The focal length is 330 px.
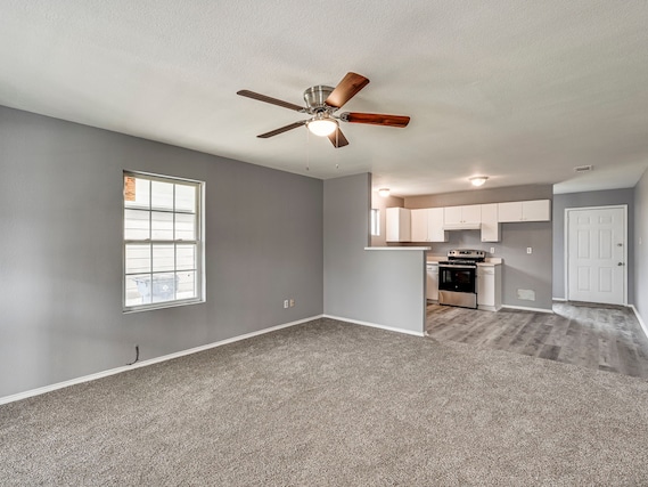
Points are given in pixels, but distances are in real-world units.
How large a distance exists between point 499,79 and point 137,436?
3460mm

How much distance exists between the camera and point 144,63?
2.09m

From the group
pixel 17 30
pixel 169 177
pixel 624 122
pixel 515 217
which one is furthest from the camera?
pixel 515 217

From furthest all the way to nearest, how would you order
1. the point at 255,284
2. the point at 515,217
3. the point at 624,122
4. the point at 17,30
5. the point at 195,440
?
the point at 515,217 → the point at 255,284 → the point at 624,122 → the point at 195,440 → the point at 17,30

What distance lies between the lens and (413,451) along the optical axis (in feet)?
6.77

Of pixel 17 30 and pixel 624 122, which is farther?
pixel 624 122

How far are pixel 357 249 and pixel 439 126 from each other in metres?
2.62

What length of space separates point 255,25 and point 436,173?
409cm

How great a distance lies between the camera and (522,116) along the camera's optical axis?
9.42 ft

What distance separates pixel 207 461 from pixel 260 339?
97.1 inches

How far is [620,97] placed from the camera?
2458 mm

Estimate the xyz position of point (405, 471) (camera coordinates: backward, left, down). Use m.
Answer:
(-1.88, -0.47, 1.31)

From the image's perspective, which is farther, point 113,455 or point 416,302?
point 416,302

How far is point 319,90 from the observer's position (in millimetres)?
2317

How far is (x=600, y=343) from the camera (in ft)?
13.7

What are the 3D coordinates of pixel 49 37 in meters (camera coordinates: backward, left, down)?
(-1.84, 1.52, -1.15)

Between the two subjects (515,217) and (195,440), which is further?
(515,217)

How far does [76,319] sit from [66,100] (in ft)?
6.30

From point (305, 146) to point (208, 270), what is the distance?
1.94 metres

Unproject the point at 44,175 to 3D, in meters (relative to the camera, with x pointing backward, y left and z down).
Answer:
(-2.93, 2.47, -0.61)

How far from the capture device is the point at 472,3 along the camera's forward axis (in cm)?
154

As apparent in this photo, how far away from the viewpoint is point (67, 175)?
3.05 meters

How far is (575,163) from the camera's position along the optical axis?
176 inches
